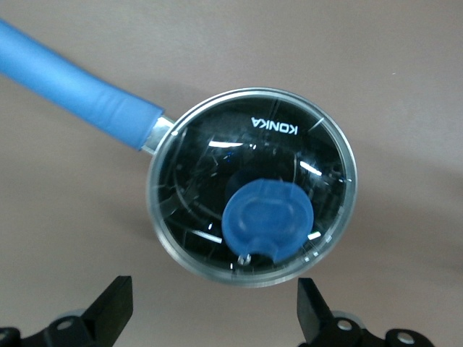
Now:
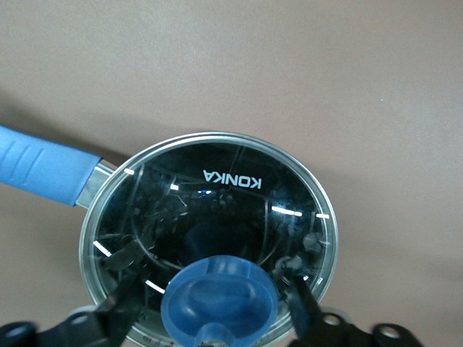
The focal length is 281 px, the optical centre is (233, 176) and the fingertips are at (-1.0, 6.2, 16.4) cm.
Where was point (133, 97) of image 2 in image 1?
[179, 66]
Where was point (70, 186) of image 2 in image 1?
[141, 131]
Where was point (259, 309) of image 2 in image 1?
[297, 227]
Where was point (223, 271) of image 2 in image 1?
[269, 193]
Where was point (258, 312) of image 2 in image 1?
[296, 229]
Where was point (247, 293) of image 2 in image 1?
[288, 214]
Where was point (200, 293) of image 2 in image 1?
[250, 213]
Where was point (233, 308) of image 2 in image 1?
[276, 225]
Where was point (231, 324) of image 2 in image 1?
[274, 238]
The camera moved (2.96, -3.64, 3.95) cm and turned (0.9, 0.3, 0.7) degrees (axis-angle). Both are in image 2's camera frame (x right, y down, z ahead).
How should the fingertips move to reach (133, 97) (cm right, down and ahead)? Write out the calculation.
Match in image 1: (179, 66)
Lens distortion: small
Without the rotation = (179, 66) rotated by (-0.9, -0.3, -0.7) degrees = (176, 72)
Shift in x = 176 - 133 = 43 px
Pixels from centre = 176 - 233 = -57 px
Depth = (focal length · move right - pixels from centre · move ahead) / shift = (281 · 2.96 - (-57) · 3.95) / 43 = (831.76 - (-225.15)) / 43 = 1056.91 / 43 = 24.6 cm
Right of the camera = (x - centre x) · depth / focal length = (133 - 233) · 24.6 / 281 = -8.8 cm
Down from the camera = (y - centre y) · depth / focal length = (97 - 176) · 24.6 / 281 = -6.9 cm
From the fingertips = (right, down, depth) - fingertips = (-8.8, -6.9, 24.6) - (-1.0, 6.2, 16.4) = (-7.8, -13.1, 8.2) cm
Between the fingers? no
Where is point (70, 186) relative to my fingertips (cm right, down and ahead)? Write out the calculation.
Match in image 1: (141, 131)
Lens distortion: small
Without the rotation = (141, 131) rotated by (-0.9, -0.3, -0.7) degrees = (139, 137)
Shift in x = 139 - 70 = 69 px
Pixels from centre = 139 - 233 = -94 px
Depth = (focal length · move right - pixels from centre · move ahead) / shift = (281 · 2.96 - (-94) · 3.95) / 69 = (831.76 - (-371.3)) / 69 = 1203.06 / 69 = 17.4 cm
Right of the camera = (x - centre x) · depth / focal length = (70 - 233) · 17.4 / 281 = -10.1 cm
Down from the camera = (y - centre y) · depth / focal length = (186 - 176) · 17.4 / 281 = 0.6 cm
From the fingertips = (right, down, depth) - fingertips = (-10.1, 0.6, 17.4) - (-1.0, 6.2, 16.4) = (-9.1, -5.6, 1.0) cm
Between the fingers? no
